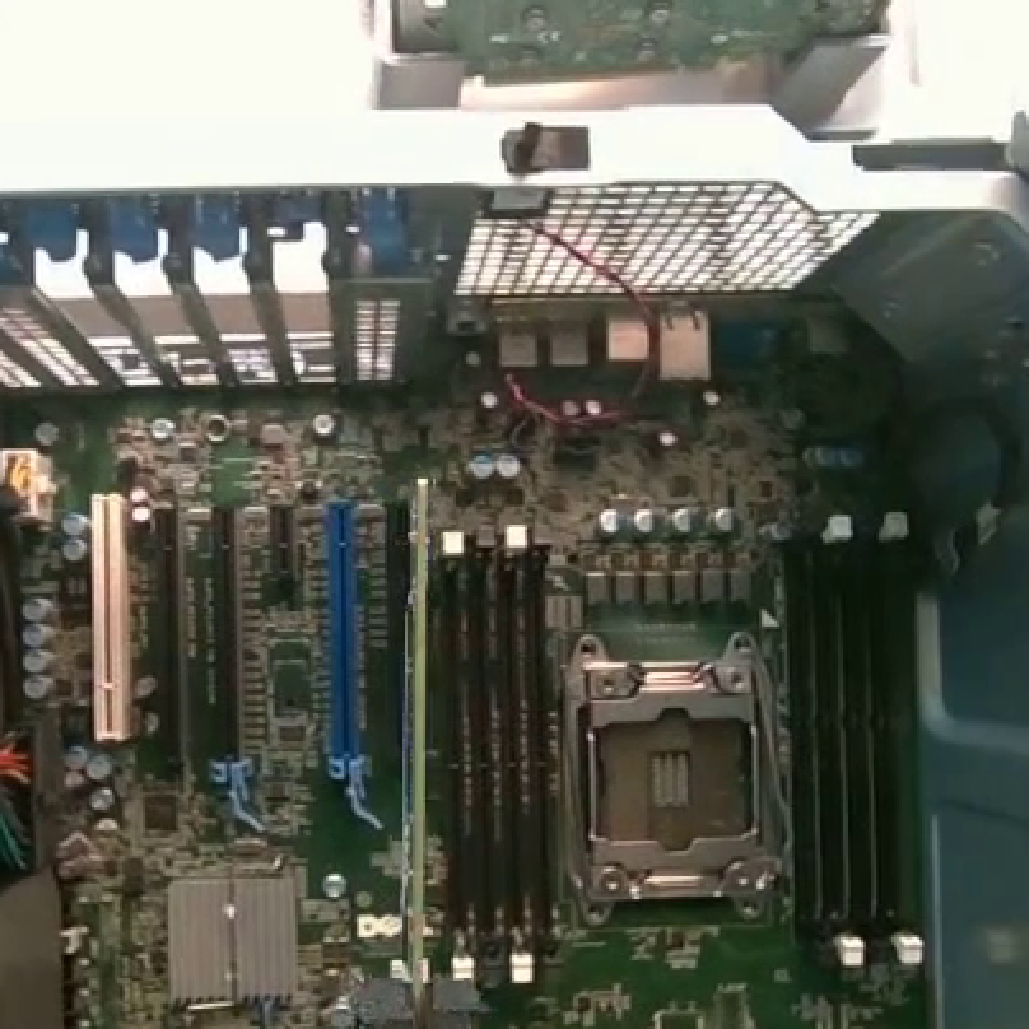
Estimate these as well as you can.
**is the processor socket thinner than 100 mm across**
Yes.

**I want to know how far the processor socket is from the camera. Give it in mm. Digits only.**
359

